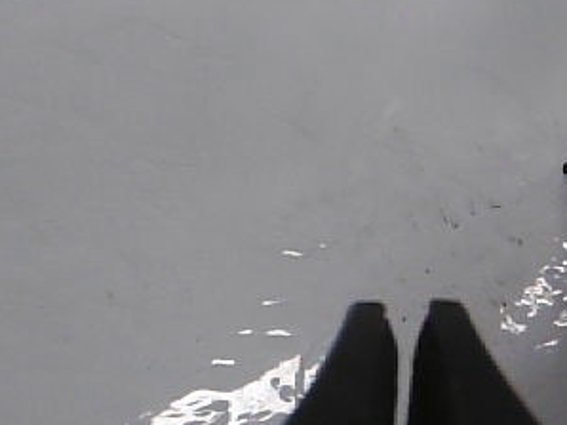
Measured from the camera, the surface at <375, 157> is 307mm away.
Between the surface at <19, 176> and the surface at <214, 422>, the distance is 86mm.
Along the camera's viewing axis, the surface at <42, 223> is 268mm out.
